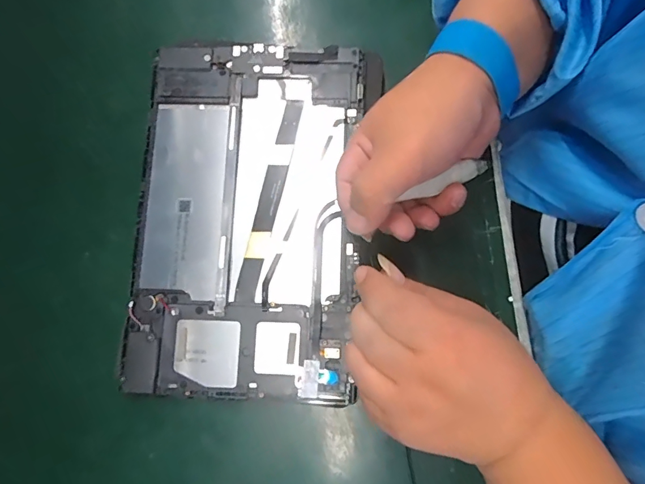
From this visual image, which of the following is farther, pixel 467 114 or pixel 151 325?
pixel 151 325

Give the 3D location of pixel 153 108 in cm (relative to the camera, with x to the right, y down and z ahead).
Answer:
(-11.9, -9.3, 31.1)

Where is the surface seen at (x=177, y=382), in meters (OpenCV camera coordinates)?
(-0.092, 0.089, 0.274)

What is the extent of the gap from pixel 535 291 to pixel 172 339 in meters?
0.23

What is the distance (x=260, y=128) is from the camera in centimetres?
30.5

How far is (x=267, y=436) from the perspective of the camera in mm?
285

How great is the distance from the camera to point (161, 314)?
0.28m

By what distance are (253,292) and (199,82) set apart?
0.504 feet

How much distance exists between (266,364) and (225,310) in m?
0.04

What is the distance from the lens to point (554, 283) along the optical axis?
24.6 cm

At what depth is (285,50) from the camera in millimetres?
311

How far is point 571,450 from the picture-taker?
0.19m

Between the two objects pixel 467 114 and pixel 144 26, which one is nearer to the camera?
pixel 467 114

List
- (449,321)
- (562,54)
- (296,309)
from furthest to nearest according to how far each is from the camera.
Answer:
(296,309) → (562,54) → (449,321)

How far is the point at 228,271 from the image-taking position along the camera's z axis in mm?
283

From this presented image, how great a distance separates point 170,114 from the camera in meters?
0.31

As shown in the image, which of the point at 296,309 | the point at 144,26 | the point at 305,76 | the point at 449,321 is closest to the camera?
the point at 449,321

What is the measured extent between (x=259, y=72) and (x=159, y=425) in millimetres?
249

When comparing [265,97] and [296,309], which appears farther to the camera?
[265,97]

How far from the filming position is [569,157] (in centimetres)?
25.0

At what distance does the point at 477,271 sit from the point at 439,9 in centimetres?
16.5

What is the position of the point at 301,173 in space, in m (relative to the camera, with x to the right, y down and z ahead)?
(-0.014, -0.047, 0.298)

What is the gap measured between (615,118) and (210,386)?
0.880ft
